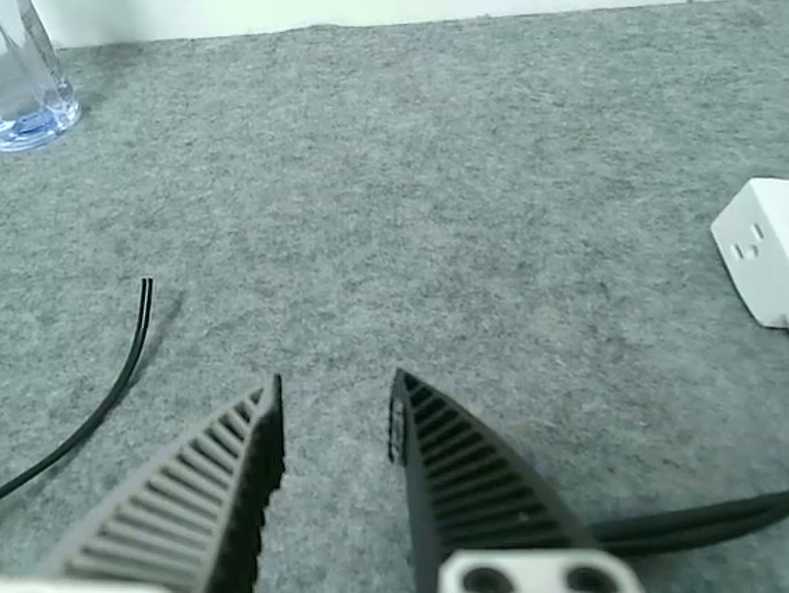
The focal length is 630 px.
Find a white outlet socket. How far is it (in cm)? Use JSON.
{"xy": [759, 247], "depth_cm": 22.3}
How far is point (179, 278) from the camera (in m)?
0.28
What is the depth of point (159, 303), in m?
0.27
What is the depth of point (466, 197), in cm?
29.2
